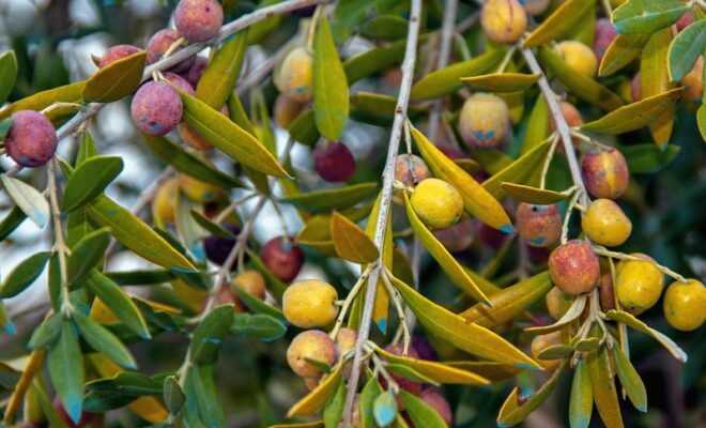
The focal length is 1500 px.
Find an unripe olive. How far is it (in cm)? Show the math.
Position in the image: (639, 284)
Endpoints: (635, 314), (641, 254)
Size in pixels = sqrt((641 - 635)**2 + (314 - 254)**2) = 60 px
True size ~ 1.9 cm
Depth = focal length * true size / size in pixels = 1500 * 1.9 / 60 = 47.5 cm
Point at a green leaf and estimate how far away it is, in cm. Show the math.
Position in the image: (461, 331)
Endpoints: (393, 281), (538, 367)
Size in pixels = sqrt((538 - 393)**2 + (367 - 281)**2) = 169 px
True size ~ 5.2 cm
Depth = focal length * true size / size in pixels = 1500 * 5.2 / 169 = 46.2 cm
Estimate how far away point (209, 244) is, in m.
0.620
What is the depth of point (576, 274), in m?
0.466
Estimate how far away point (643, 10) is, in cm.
47.8
